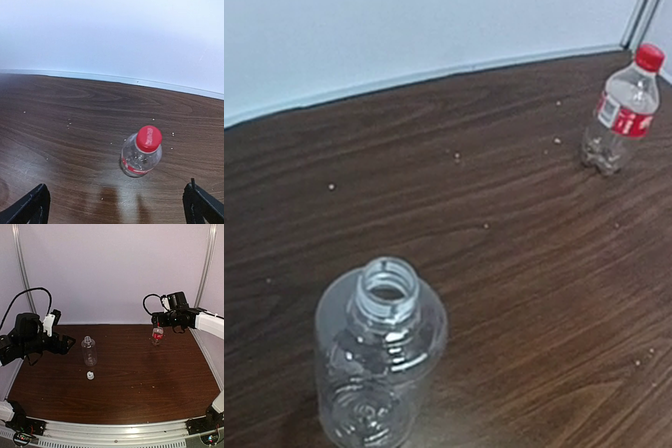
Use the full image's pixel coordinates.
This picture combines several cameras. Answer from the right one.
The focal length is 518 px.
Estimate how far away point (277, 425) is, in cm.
35.1
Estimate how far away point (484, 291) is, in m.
0.445
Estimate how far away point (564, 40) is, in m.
0.762
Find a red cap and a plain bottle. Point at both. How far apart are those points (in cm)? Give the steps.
Red cap: pixel (648, 57), depth ≈ 44.9 cm
Plain bottle: pixel (380, 376), depth ≈ 24.0 cm
Gap in the image plane ≈ 36.2 cm
Depth gap = 44.9 - 24.0 = 20.9 cm
Total distance = √(gap in the image plane² + depth gap²) = √(36.2² + 20.9²) = 41.8 cm
